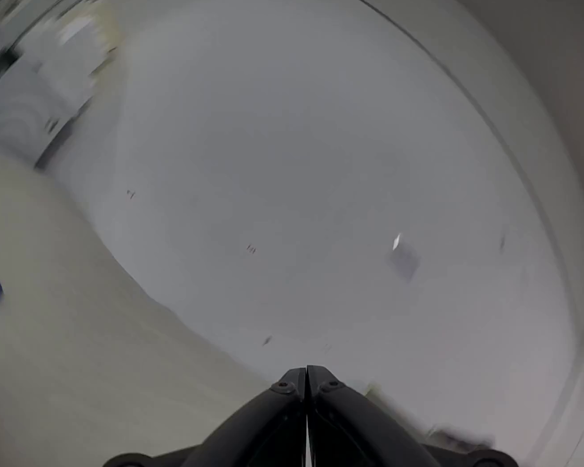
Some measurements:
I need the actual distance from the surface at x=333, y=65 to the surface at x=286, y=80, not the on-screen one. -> 0.35 m
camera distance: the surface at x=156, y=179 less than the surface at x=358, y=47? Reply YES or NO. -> YES
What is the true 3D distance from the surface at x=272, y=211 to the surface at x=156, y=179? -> 0.59 m
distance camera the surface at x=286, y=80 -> 1.30 m
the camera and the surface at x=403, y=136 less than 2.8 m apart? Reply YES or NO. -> YES
